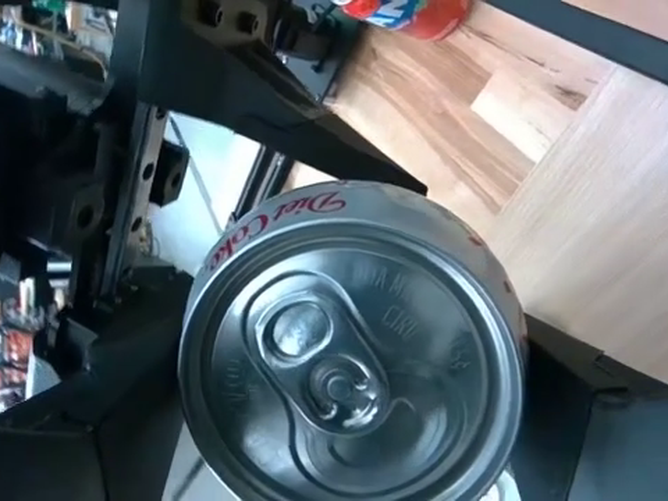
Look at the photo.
**Question:** Does a rightward nudge carry the pale plain-wood shelf board at column 603, row 234 toward the centre or away from the centre of the image?
**Answer:** Away from the centre

**Question:** To move the pale plain-wood shelf board at column 603, row 234 closer to the middle of the picture, which way would it have to go, right or left?
**Answer:** Left

